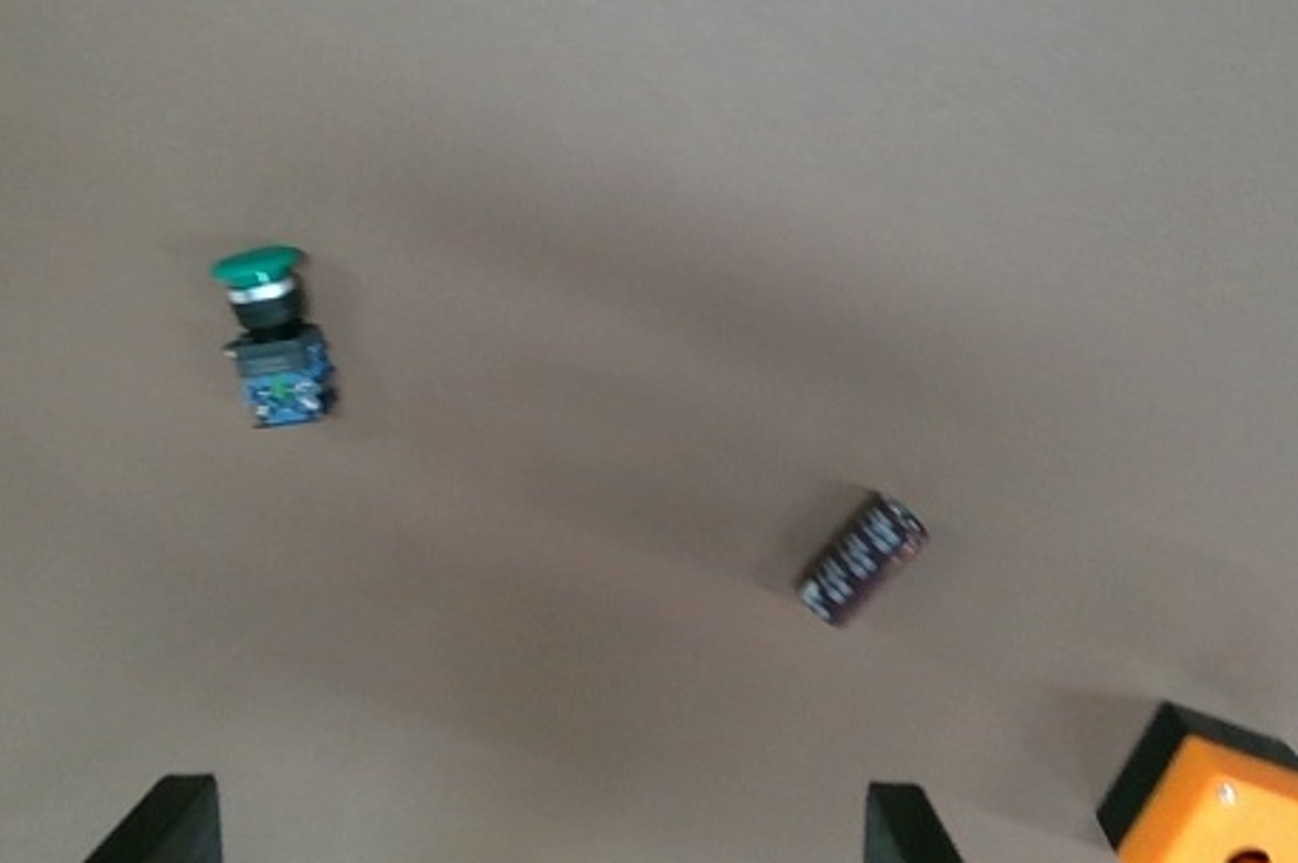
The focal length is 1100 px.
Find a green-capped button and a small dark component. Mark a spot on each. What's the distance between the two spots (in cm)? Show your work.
Green-capped button: pixel (271, 336), depth ~ 49.9 cm
Small dark component: pixel (862, 560), depth ~ 51.0 cm
Difference across the image ~ 28.9 cm
Depth difference = 51.0 - 49.9 = 1.1 cm
Straight-line distance = sqrt(difference across the image**2 + depth difference**2) = sqrt(28.9**2 + 1.1**2) = 28.9 cm
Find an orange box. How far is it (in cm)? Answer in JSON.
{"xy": [1231, 824], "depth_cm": 49.6}
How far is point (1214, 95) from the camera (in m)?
0.460
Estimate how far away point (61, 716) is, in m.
0.597
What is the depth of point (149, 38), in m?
0.481
